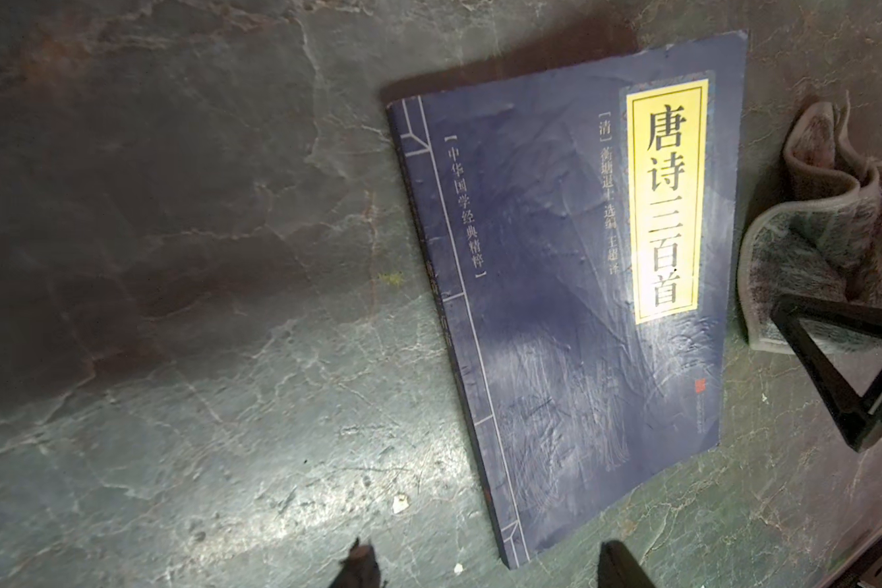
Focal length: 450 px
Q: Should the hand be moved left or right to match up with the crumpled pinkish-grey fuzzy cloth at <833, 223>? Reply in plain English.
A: From the hand's current position, the crumpled pinkish-grey fuzzy cloth at <833, 223> is to the right.
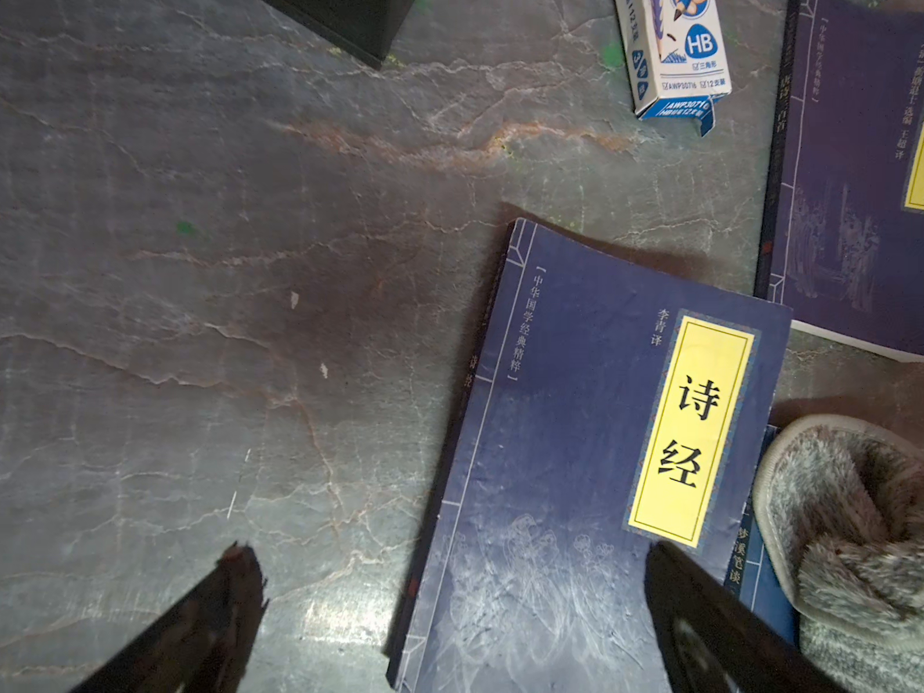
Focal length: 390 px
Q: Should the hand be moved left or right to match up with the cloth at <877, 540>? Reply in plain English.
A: From the hand's current position, the cloth at <877, 540> is to the right.
